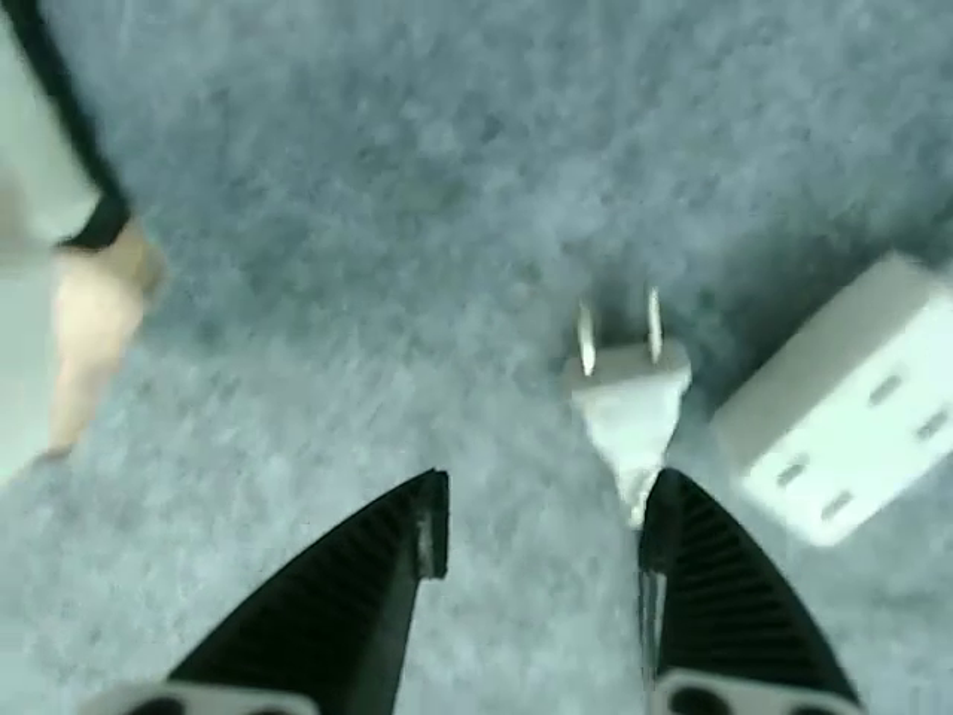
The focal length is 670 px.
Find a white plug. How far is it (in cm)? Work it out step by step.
Location: (624, 392)
Opposite edges: (584, 427), (691, 375)
Span in the image = sqrt((691 - 584)^2 + (427 - 375)^2) = 119 px
Physical span: about 2.5 cm
Distance = focal length * physical span / span in the image = 670 * 2.5 / 119 = 14.1 cm
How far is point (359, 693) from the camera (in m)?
0.082
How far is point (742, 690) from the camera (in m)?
0.076
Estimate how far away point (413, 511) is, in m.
0.113
